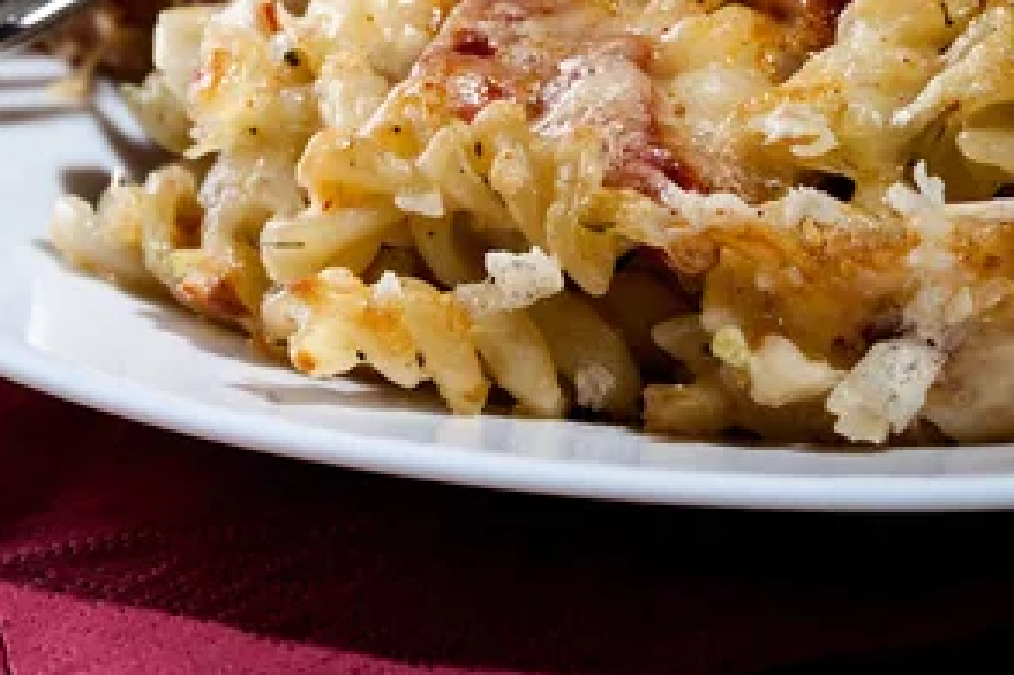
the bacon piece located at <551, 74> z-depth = 51.1 cm
